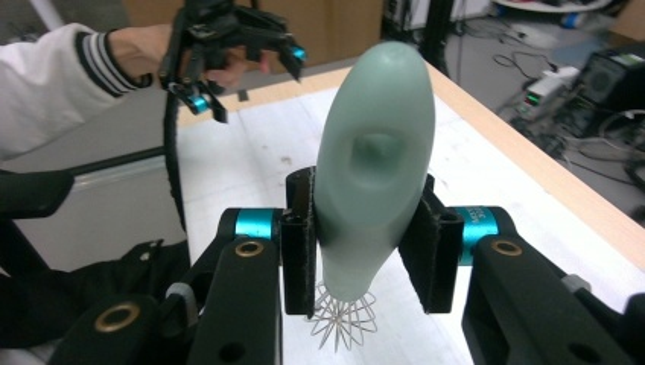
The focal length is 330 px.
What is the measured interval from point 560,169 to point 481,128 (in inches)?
5.64

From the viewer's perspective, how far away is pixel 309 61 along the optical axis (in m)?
2.033

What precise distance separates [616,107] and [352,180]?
1.884 m

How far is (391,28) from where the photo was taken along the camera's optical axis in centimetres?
225.4

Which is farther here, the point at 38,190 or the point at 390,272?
the point at 38,190

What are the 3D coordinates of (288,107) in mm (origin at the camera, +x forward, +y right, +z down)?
(657, -67, -148)

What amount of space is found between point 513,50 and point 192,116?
7.624 ft

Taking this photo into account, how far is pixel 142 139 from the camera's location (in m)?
1.649

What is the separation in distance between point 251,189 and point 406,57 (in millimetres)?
462

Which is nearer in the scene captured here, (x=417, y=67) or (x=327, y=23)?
(x=417, y=67)

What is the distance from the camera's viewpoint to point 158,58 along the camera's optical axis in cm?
38.5

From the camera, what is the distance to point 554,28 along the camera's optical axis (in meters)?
2.415

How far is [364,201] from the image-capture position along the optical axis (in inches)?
3.28

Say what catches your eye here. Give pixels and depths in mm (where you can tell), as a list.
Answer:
- handle (373,174): 81 mm
- wires (343,323)

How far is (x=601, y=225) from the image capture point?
44.7 centimetres

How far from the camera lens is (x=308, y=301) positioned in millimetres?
92

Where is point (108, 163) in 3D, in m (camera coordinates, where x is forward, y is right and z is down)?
(1.474, -0.958, -0.082)

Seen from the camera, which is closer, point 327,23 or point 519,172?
point 519,172
